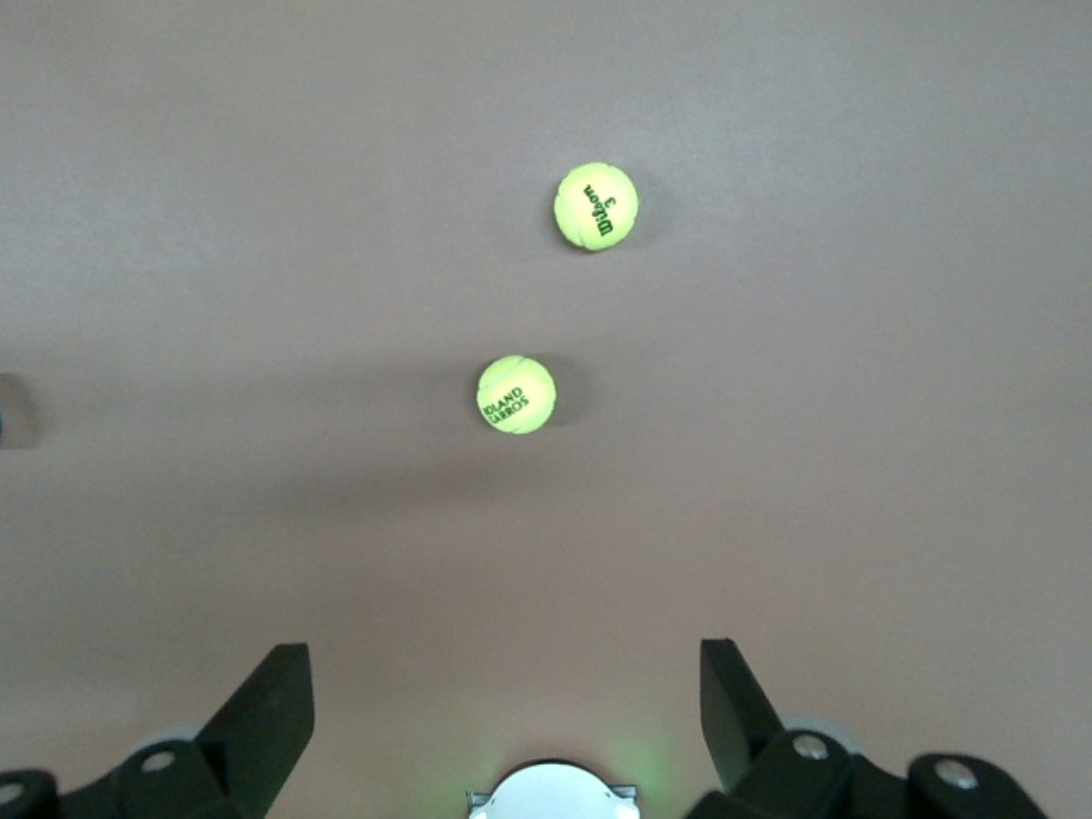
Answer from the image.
the yellow felt tennis ball width (mm) = 69
